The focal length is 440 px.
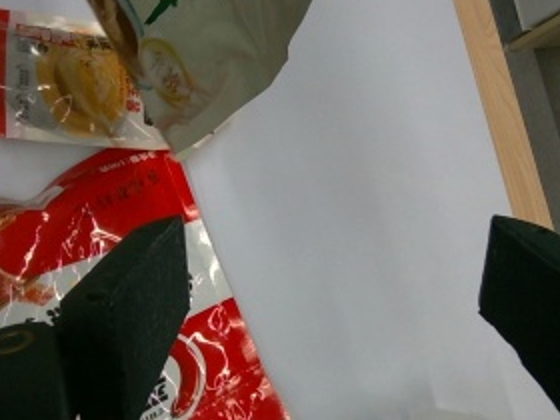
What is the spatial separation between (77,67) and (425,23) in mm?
322

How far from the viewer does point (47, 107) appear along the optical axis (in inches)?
9.90

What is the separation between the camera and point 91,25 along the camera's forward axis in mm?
291

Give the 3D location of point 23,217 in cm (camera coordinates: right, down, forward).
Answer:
(-13.6, 0.4, 23.6)

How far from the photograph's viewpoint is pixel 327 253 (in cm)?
33.6

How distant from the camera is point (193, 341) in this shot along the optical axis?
11.10 inches

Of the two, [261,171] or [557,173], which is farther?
[557,173]

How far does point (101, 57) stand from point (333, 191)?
0.616ft

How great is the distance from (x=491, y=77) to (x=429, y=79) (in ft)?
0.38

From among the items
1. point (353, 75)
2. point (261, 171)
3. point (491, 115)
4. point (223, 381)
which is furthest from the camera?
point (491, 115)

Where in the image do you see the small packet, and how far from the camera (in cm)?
(45, 73), 25.3 cm

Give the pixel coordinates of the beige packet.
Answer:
(195,35)

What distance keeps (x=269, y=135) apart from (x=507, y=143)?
0.966ft

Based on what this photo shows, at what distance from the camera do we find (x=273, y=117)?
33.6 centimetres

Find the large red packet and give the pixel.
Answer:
[75,275]

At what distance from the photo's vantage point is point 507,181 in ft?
1.51

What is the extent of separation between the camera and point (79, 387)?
6.8 cm

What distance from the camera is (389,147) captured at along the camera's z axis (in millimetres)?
377

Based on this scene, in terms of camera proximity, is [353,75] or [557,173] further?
[557,173]

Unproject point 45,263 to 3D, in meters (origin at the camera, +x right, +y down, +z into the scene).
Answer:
(-0.128, 0.029, 0.242)
